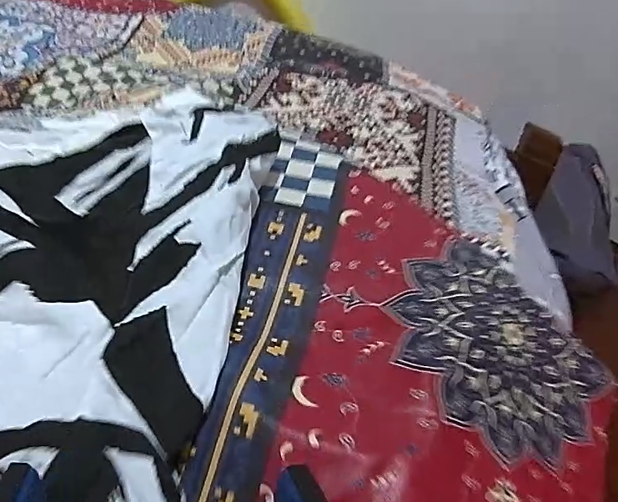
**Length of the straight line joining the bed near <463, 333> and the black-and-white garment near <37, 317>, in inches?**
7.0 inches

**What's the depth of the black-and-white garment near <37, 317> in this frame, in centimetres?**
18.3 centimetres

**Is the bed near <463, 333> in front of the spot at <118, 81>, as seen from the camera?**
yes

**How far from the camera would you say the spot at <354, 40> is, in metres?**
1.355 metres

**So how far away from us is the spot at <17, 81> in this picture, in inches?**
19.1 inches

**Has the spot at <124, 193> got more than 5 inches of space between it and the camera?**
yes

